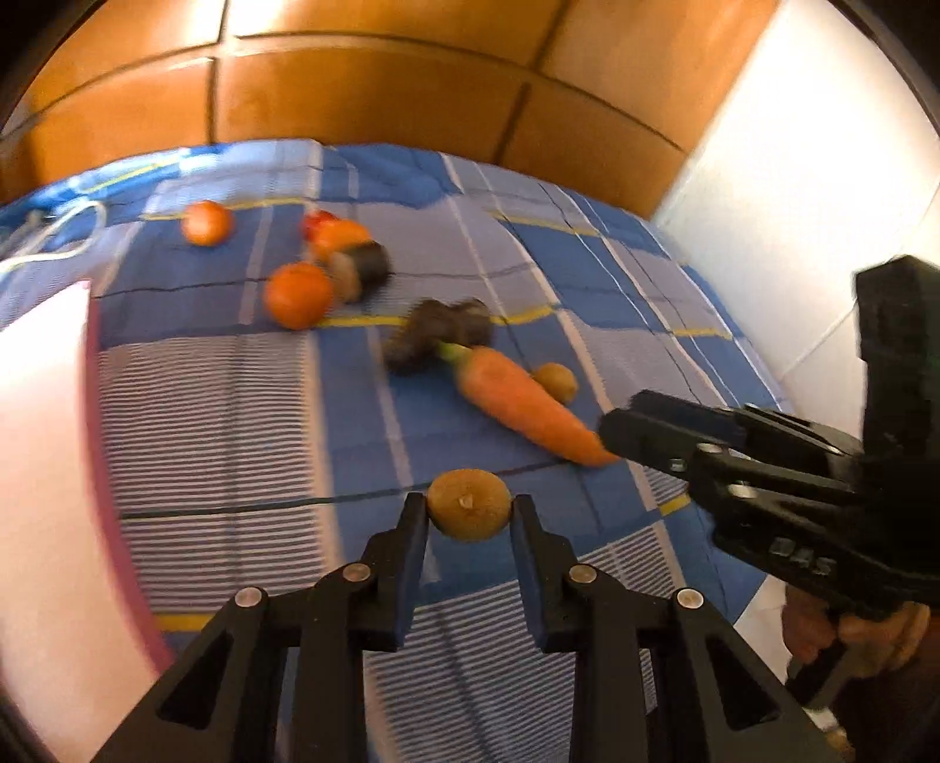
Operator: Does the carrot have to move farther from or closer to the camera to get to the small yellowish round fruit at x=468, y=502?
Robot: closer
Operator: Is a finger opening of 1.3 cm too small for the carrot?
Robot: yes
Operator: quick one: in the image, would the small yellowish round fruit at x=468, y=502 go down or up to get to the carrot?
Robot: up
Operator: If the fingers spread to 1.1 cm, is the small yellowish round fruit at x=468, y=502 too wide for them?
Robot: yes
